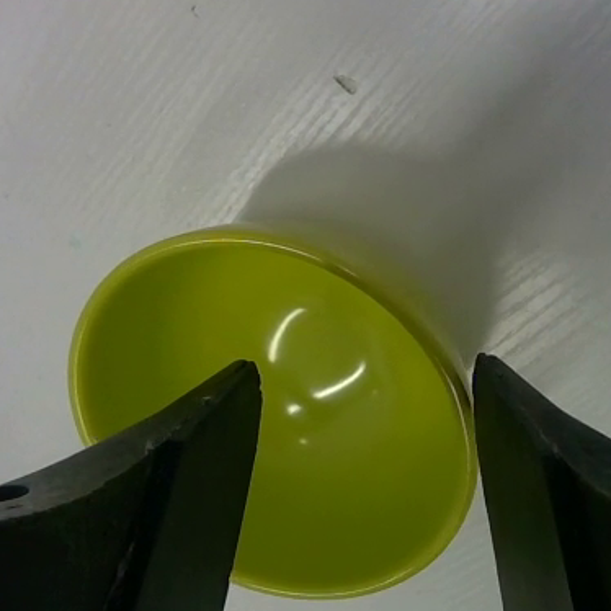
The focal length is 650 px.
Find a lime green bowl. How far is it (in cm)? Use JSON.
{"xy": [365, 463], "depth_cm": 20.6}
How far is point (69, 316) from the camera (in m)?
0.240
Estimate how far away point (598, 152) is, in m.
0.180
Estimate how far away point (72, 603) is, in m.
0.061
